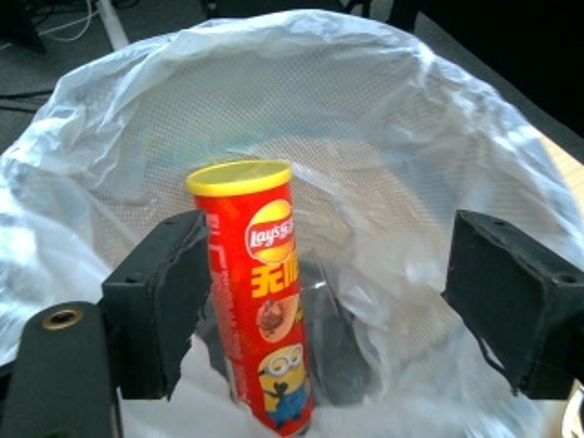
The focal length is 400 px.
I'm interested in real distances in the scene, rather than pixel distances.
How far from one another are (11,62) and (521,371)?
2.119 metres

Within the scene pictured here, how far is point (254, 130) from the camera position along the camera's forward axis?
10.58 inches

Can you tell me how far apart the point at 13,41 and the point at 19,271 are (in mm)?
1857

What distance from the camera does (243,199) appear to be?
0.651ft

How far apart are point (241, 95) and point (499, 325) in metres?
0.212

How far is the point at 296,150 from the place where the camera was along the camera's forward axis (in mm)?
276

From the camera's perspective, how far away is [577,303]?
0.070m

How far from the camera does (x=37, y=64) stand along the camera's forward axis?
1669 millimetres

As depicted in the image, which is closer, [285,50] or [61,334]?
[61,334]

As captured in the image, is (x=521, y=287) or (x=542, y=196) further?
(x=542, y=196)

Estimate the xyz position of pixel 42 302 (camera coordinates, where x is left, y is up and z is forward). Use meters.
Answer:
(0.090, -0.030, 0.144)

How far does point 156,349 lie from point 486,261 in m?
0.073

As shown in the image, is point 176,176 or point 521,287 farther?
point 176,176

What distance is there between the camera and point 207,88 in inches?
9.63

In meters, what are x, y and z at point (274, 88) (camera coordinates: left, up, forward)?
(0.011, 0.083, 0.251)

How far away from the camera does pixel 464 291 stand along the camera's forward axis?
0.102m

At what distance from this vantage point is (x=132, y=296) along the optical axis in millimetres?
70

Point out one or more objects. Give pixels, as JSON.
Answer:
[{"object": "can", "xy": [263, 302]}]
